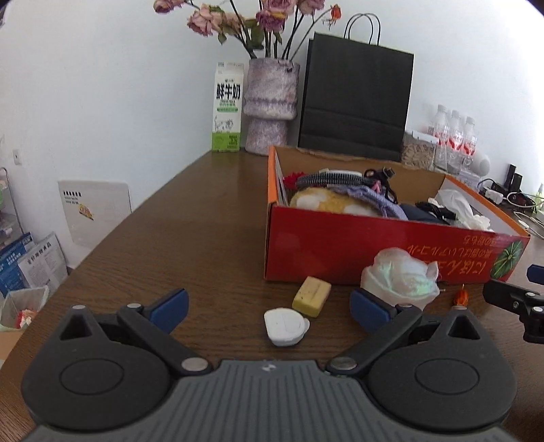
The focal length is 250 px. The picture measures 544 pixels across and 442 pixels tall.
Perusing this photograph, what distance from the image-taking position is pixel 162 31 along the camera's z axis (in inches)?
21.35

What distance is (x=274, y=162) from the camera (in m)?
0.289

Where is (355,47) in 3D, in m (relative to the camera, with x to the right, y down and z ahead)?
(0.204, -0.429, 0.469)

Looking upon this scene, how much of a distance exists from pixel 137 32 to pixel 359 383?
36.47 inches

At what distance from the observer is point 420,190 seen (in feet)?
1.313

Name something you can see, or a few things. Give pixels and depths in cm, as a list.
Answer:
- yellow block [311, 296]: 18.6 cm
- iridescent crumpled wrapper [400, 276]: 14.9 cm
- white case [285, 326]: 15.9 cm
- brown worktop [203, 217]: 30.9 cm

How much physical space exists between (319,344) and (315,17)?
736mm

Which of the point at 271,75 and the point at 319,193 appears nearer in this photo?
the point at 319,193

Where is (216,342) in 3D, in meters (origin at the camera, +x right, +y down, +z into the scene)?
(-0.036, 0.078, 0.156)

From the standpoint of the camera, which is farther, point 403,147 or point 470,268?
point 403,147

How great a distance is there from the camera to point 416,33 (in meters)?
0.480

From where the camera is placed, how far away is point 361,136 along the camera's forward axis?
558mm

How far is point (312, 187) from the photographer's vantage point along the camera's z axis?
257 millimetres

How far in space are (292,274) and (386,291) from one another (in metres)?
0.082

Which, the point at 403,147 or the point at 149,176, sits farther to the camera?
the point at 149,176

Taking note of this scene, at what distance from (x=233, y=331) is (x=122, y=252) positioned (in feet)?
0.485

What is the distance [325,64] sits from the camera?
1.626ft

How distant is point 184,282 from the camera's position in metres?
0.205
